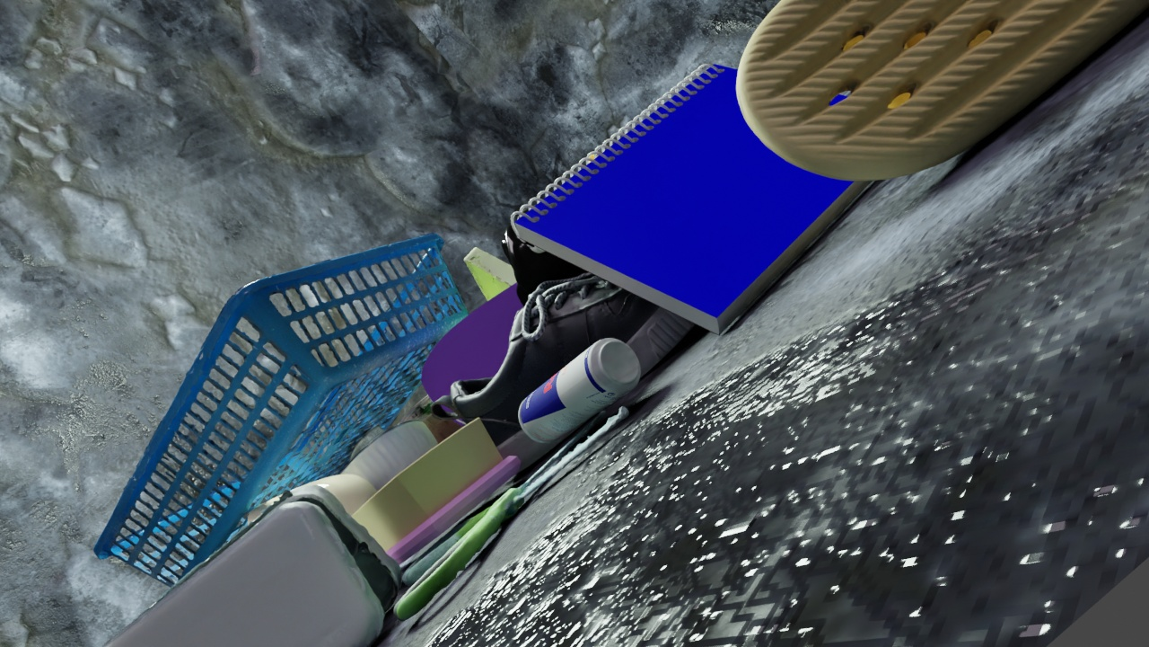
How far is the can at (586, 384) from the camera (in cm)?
47.5
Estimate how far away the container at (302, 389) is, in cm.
76.0
